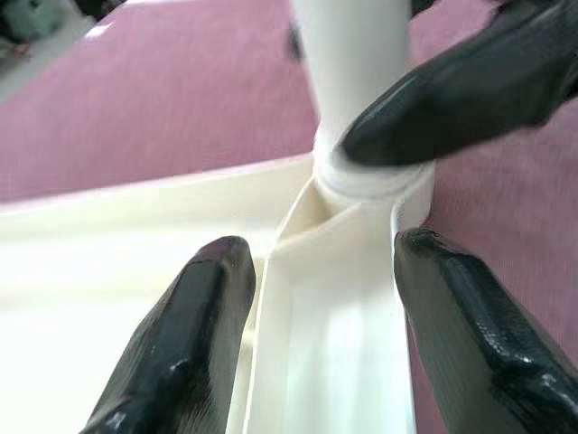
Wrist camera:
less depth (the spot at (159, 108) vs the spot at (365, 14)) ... the spot at (365, 14)
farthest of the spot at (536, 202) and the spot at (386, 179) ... the spot at (536, 202)
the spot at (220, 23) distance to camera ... 48 centimeters
